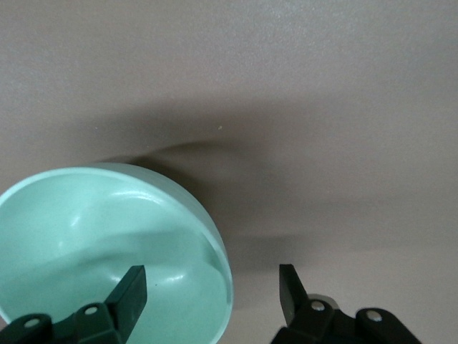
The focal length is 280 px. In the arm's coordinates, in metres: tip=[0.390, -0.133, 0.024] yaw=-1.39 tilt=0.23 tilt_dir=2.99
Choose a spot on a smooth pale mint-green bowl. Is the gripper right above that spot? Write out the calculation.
Smooth pale mint-green bowl: at (76, 225)
Going straight down, the gripper lands at: (215, 258)
Offset right in the picture ≈ -0.094 m
Offset up in the picture ≈ 0.017 m
Picture right, in the arm's axes = (cos(yaw), sin(yaw)) = (cos(-1.39), sin(-1.39)) = (0.180, -0.984)
Picture up, in the arm's axes = (-sin(yaw), cos(yaw)) = (0.984, 0.180)
Move = offset right × picture right + offset up × picture up = -0.094 × (0.180, -0.984) + 0.017 × (0.984, 0.180) = (0.000, 0.096) m
Target = tip + move = (0.390, -0.133) + (0.000, 0.096) = (0.390, -0.037) m
Length of the move = √(0.000² + 0.096²) = 0.096 m
Lined up (within 0.02 m)? 0.096 ≥ 0.02, so no
